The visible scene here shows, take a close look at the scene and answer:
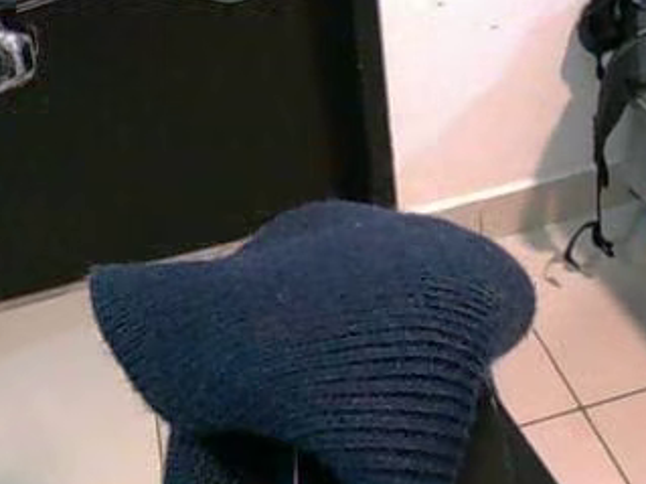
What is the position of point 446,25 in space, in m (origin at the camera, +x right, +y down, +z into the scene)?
(0.156, -0.276, 1.035)

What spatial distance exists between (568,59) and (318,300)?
1.10 m

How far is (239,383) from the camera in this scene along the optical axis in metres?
0.07

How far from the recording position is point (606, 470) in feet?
3.17

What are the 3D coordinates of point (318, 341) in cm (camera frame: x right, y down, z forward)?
(0.0, 0.9, 7.5)

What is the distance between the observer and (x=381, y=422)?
0.237ft

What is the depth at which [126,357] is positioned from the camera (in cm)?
9.0

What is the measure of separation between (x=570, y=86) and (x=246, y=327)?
3.680 feet

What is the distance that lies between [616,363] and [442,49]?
0.47 metres

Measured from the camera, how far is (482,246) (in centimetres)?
9.4

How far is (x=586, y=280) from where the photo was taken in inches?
46.30

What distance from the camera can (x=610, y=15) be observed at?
1013 mm

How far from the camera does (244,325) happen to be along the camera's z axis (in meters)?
0.08

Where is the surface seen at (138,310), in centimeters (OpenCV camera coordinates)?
(-2.0, 0.7, 8.9)

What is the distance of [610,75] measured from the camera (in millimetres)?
977

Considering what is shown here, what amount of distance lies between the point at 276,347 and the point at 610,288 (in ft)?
3.81

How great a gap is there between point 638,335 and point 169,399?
3.639ft

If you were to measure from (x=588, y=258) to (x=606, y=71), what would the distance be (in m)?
0.32
